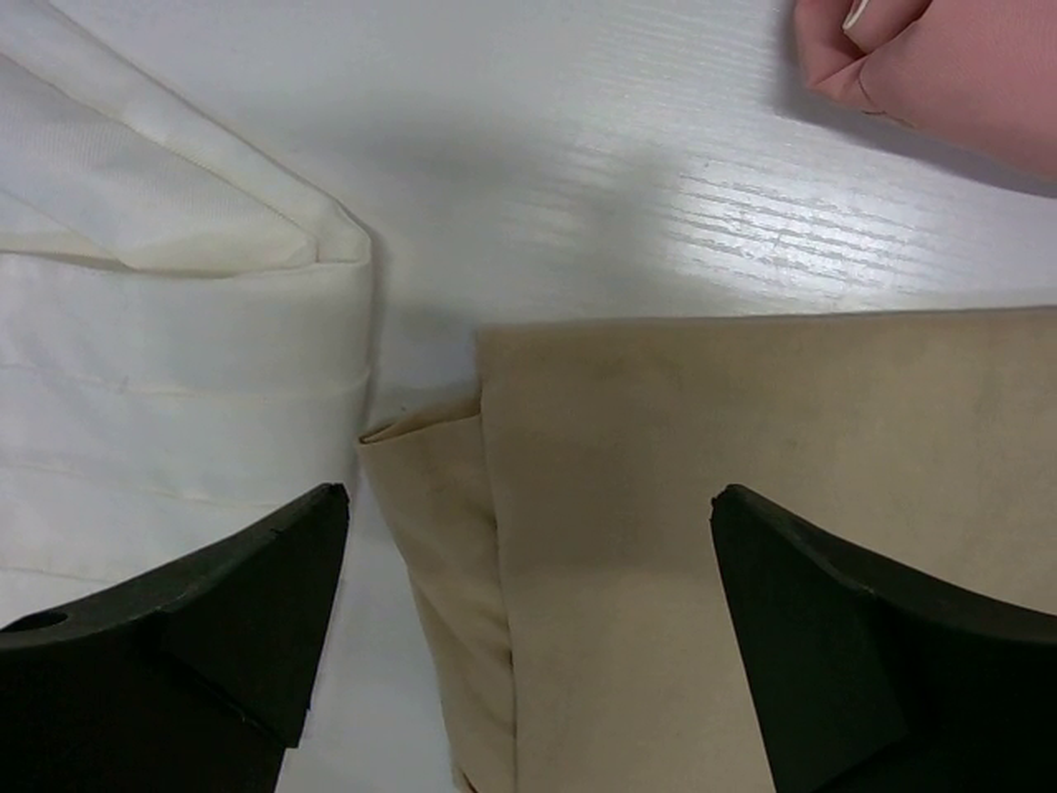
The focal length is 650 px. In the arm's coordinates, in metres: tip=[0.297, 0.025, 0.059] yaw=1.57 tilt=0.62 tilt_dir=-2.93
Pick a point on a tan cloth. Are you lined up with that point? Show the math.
Tan cloth: at (636, 512)
Going straight down, the gripper lands at: (558, 426)
Gap right in the image ~ 0.026 m
Gap up in the image ~ -0.029 m
Image right, in the arm's axes = (cos(yaw), sin(yaw)) = (cos(1.57), sin(1.57)) = (0.001, 1.000)
Image up, in the arm's axes = (-sin(yaw), cos(yaw)) = (-1.000, 0.001)
Move = gap right * image right + gap up * image up = 0.026 * (0.001, 1.000) + (-0.029) * (-1.000, 0.001) = (0.029, 0.026) m
New position = tip + move = (0.297, 0.025) + (0.029, 0.026) = (0.326, 0.051) m
Length of the move = sqrt(0.029**2 + 0.026**2) = 0.039 m
Lined up (within 0.02 m)? 0.039 >= 0.02, so no
